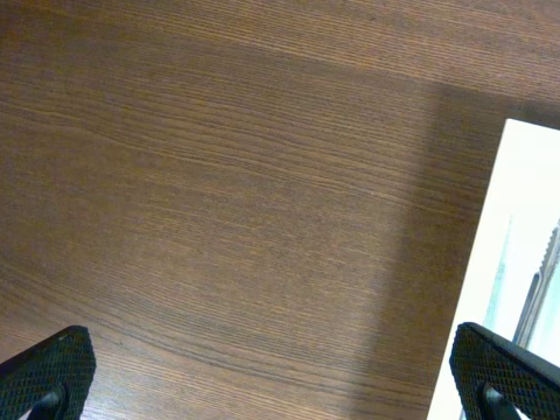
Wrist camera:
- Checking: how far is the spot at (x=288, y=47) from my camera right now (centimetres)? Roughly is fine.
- approximately 32 centimetres
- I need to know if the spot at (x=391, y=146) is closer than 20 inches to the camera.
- yes
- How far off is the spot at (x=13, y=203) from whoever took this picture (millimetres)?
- approximately 336 millimetres
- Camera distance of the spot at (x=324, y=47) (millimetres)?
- approximately 319 millimetres
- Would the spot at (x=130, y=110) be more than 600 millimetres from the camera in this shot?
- no
